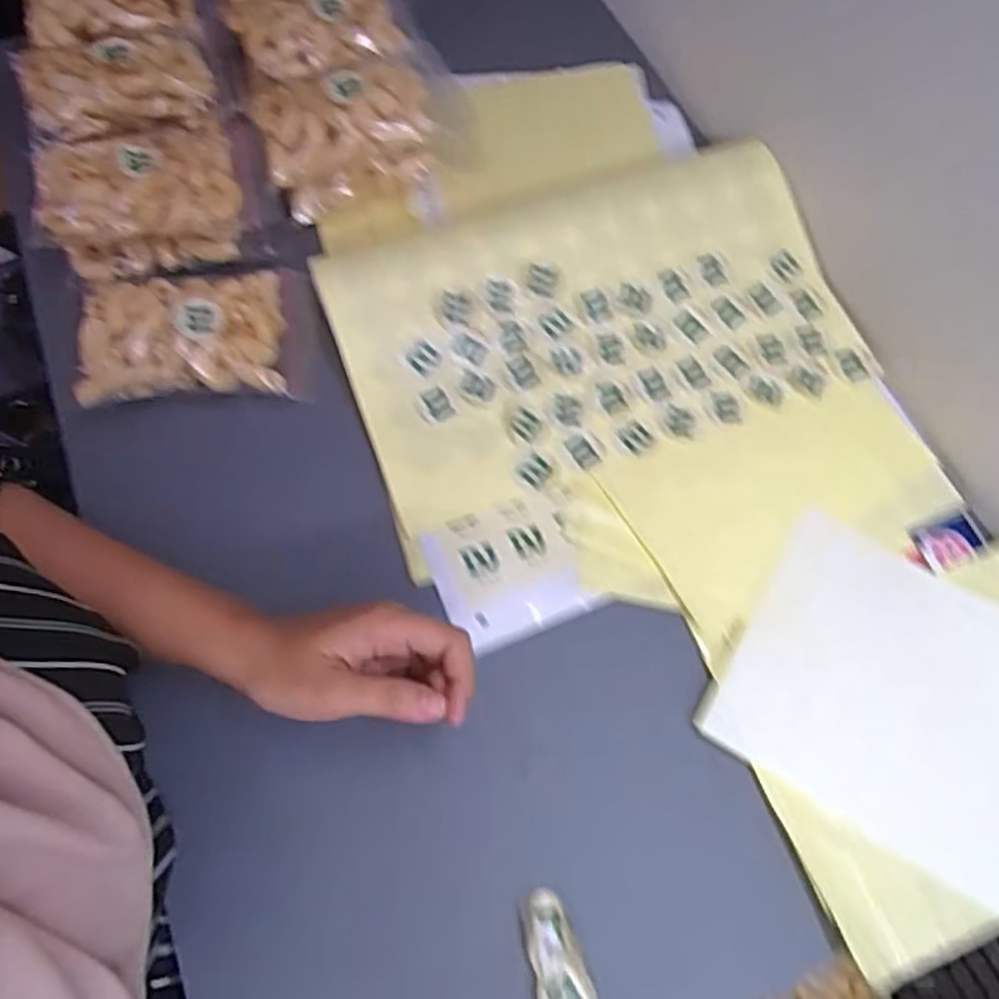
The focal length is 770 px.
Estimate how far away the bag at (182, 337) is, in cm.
47.1
